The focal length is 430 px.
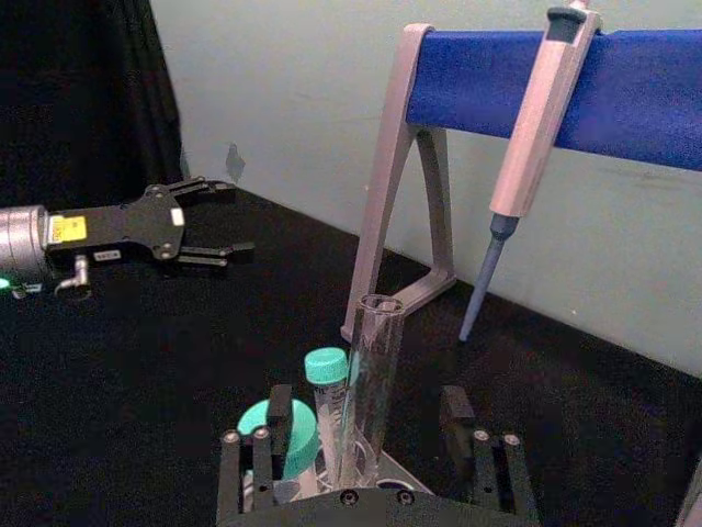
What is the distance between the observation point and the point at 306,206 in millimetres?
701

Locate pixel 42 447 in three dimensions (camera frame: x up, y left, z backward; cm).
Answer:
(-13.4, 22.3, -31.2)

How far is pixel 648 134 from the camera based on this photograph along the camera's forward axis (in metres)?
0.24

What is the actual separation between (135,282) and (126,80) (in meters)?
0.52

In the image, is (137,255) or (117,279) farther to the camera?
(117,279)

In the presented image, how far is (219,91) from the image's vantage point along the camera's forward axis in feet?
2.49

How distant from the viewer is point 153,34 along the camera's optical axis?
822mm

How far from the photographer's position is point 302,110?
62.5cm

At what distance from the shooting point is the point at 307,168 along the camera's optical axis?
665mm

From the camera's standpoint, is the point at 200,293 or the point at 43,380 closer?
the point at 43,380

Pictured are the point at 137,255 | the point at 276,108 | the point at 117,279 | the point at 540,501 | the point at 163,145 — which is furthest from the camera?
the point at 163,145

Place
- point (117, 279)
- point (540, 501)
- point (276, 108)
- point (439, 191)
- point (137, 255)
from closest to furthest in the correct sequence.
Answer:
point (540, 501) < point (137, 255) < point (439, 191) < point (117, 279) < point (276, 108)

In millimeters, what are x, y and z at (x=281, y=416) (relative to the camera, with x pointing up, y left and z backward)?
(-51, 22, -143)

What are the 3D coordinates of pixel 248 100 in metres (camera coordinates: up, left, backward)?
(0.269, 0.164, -0.708)

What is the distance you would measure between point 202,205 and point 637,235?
0.63m

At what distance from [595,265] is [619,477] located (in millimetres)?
190

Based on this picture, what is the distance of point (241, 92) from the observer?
0.71 meters

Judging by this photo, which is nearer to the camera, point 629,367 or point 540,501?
point 540,501

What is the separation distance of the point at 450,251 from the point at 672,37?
0.921 ft

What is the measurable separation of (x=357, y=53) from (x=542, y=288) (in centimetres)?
34.5

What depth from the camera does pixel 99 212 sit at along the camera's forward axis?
34.0 cm

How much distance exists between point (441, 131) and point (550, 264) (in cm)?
17.7

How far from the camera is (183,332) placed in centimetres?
43.2
